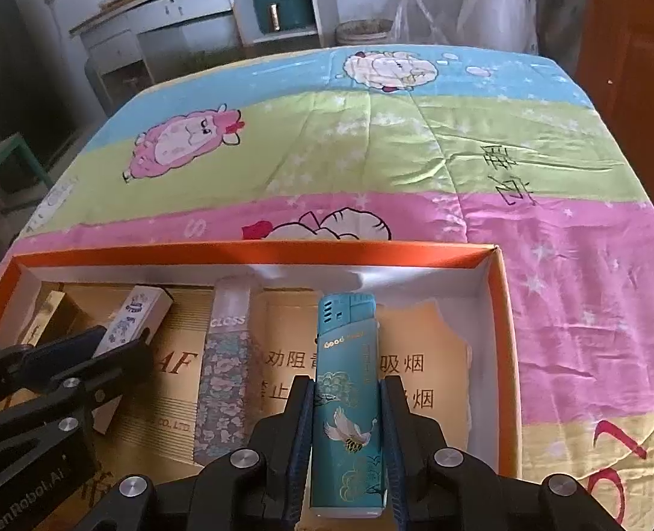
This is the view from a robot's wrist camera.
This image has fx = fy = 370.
Q1. Give me the range from the camera to point [357, 381]. I need it in millimetres.
A1. 114mm from the camera.

Q2. Of point [251, 56] and point [425, 397], which lies nearer to the camera?
A2. Going with point [425, 397].

Q3. For my depth test, please say which of point [513, 97] and point [326, 236] is the farther object.
A3. Point [513, 97] is farther.

Q4. Depth comparison between point [55, 371] and point [333, 107]: which is farther?
A4. Point [333, 107], I'd say.

Q5. Please determine how far apart point [333, 107] and point [357, 381] are. I need it in millimetres.
A5. ~229mm

Q6. Work out how far point [55, 371] is from point [251, 56]. I need it in millimetres.
A6. They're about 1593mm apart.

Q7. distance from point [425, 397] to point [513, 97]? I need it in millimetres.
A7. Somewhere around 265mm.

